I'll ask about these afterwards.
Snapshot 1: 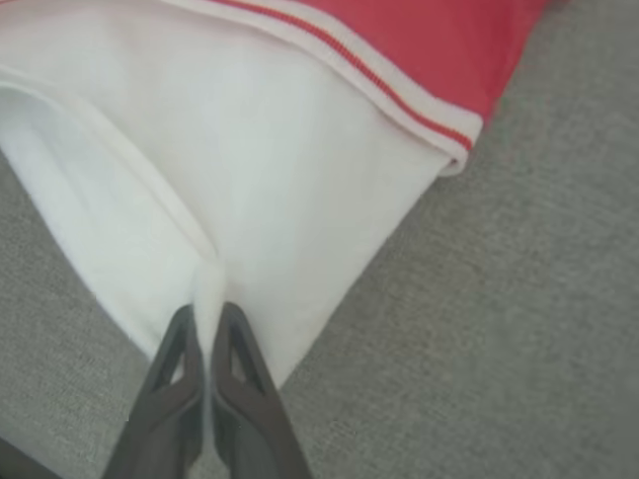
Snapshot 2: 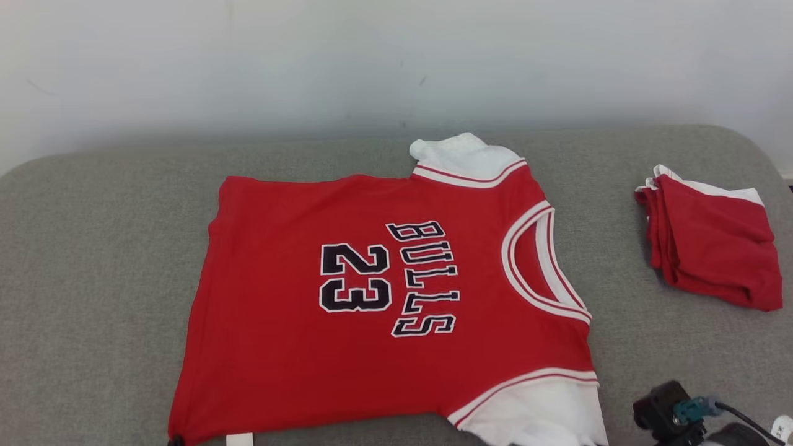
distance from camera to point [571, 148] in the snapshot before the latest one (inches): 7
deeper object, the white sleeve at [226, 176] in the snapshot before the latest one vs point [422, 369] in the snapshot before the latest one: point [422, 369] in the snapshot before the latest one
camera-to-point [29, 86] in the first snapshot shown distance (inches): 5
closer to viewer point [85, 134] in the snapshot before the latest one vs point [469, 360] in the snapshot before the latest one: point [85, 134] in the snapshot before the latest one
